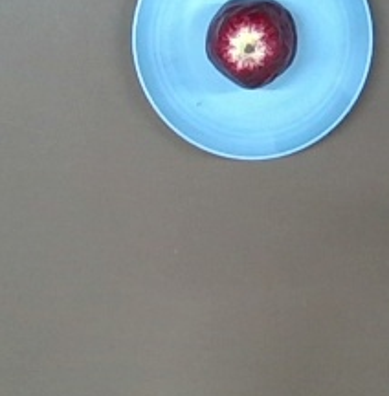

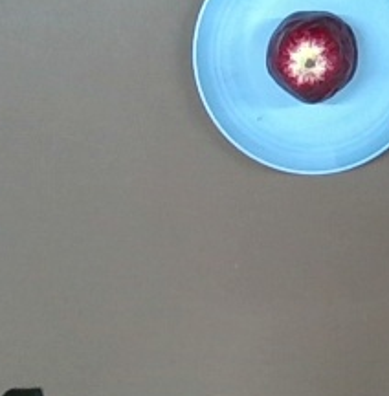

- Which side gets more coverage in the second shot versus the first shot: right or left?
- Left
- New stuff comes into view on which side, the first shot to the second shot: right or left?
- Left
